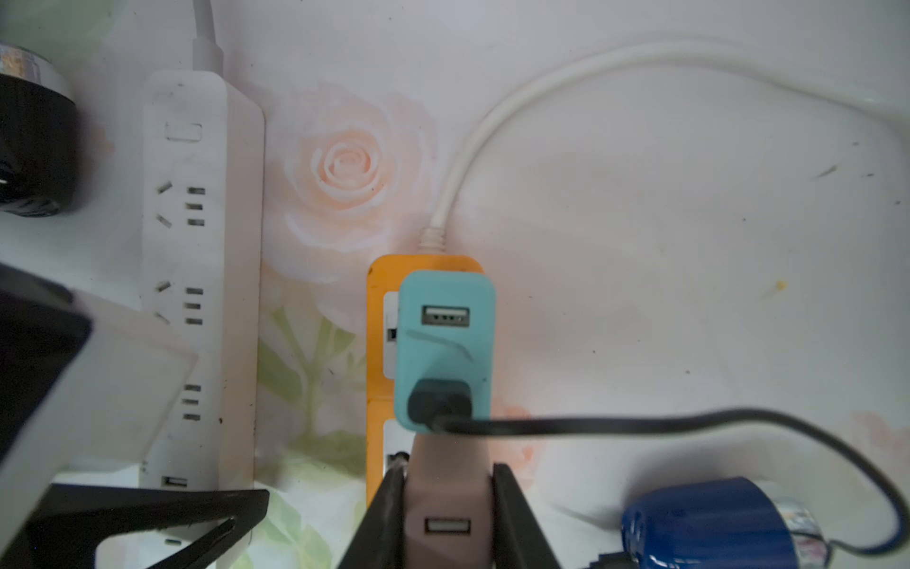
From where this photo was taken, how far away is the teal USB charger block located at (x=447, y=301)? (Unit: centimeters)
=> 9.9 centimeters.
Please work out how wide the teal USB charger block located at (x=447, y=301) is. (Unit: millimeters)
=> 30 millimeters.
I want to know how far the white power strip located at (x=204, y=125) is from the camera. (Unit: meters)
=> 0.141 meters.
